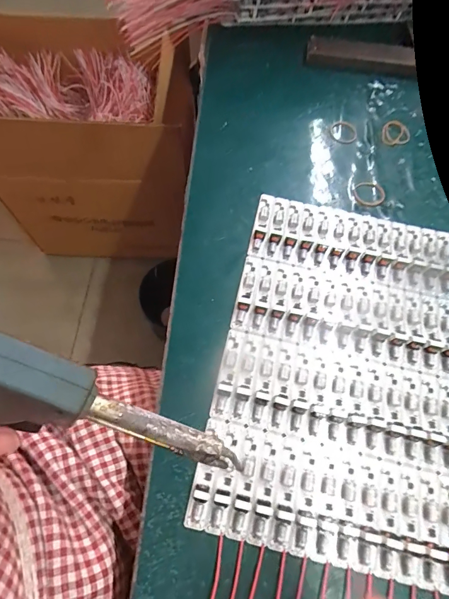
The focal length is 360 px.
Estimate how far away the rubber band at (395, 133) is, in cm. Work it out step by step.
Opposite edges: (381, 133), (409, 133)
Physical span ≈ 3.3 cm
Span in the image = 409 - 381 = 28 px
Depth = focal length · physical span / span in the image = 360 · 3.3 / 28 = 42.4 cm
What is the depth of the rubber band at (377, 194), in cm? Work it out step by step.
Opposite edges: (352, 194), (385, 194)
Physical span ≈ 3.4 cm
Span in the image = 385 - 352 = 33 px
Depth = focal length · physical span / span in the image = 360 · 3.4 / 33 = 37.1 cm
